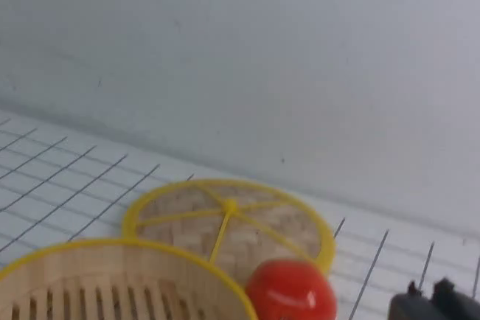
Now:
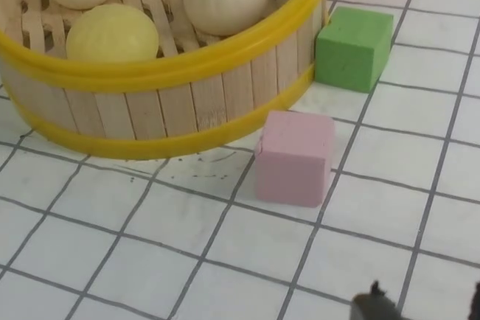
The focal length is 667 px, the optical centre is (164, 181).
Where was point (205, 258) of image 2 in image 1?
out of view
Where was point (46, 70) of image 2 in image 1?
out of view
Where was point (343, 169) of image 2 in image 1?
out of view
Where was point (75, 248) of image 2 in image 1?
out of view
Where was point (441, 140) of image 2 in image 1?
out of view
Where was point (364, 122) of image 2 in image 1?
out of view
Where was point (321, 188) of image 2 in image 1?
out of view
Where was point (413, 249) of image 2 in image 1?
out of view
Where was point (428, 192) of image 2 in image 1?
out of view
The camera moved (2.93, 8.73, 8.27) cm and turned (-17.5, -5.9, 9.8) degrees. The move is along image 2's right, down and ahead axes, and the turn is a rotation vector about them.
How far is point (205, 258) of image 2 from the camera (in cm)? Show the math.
Same point in image 1: out of view, so can't triangulate
Depth by eye ≈ 33.9 cm
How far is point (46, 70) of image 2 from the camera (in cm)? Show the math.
Same point in image 1: out of view, so can't triangulate
Depth by eye ≈ 36.5 cm
